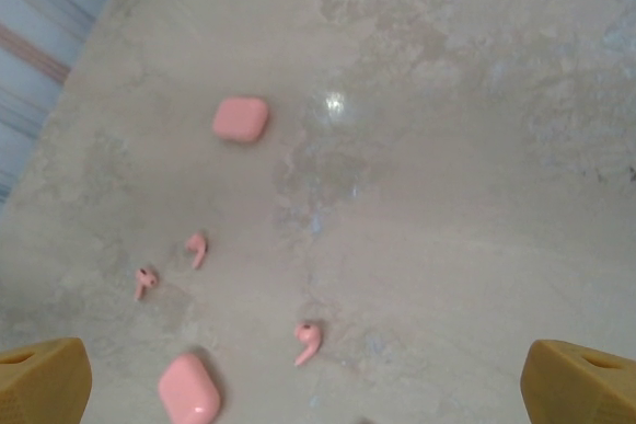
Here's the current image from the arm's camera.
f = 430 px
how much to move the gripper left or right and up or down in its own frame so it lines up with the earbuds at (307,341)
To center the earbuds at (307,341) on the tool axis, the gripper moves 0.1 centimeters right and 15.8 centimeters down.
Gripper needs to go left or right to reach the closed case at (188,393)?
To bring the tool in line with the closed case at (188,393), nudge it left.
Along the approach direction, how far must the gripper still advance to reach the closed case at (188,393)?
Only counting the approach direction, the closed case at (188,393) is forward of the fingertip plane by 16.4 centimeters.
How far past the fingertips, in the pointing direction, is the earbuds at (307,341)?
The fingertips would draw even with the earbuds at (307,341) after a forward move of 16.7 centimeters.
